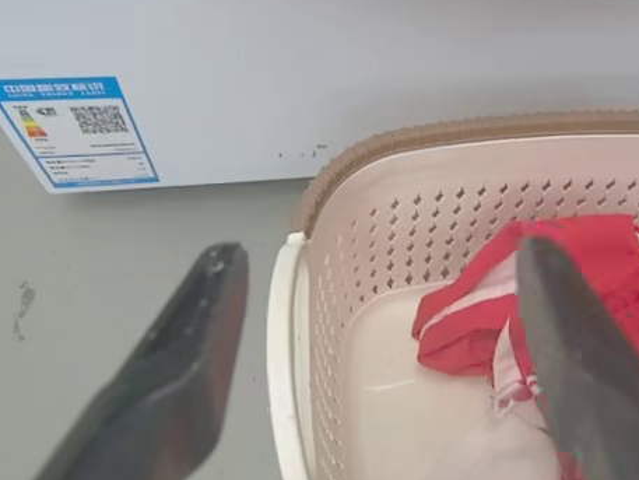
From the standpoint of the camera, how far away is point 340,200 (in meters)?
0.365

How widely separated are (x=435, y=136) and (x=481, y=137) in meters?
0.027

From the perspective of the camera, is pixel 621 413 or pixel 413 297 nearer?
pixel 621 413

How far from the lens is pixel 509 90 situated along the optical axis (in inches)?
16.51

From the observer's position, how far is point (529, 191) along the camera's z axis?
1.321 ft

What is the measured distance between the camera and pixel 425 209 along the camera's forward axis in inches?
16.10

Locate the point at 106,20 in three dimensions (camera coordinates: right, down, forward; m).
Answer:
(-0.107, -0.112, 0.359)

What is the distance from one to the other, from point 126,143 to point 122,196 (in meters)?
0.094

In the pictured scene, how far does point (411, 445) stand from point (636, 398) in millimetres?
376

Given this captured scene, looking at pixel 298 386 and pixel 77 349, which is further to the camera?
pixel 77 349

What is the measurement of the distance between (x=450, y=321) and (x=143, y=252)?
0.236 meters

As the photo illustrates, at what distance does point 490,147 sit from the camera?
14.69 inches

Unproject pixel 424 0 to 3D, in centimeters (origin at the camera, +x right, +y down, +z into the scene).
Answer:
(5.5, -12.5, 35.0)

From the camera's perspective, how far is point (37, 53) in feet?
1.247

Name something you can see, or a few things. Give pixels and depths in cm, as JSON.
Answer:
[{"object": "basket", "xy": [572, 122], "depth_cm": 36.6}]

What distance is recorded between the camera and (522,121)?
0.367m

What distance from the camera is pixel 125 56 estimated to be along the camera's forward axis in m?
0.384
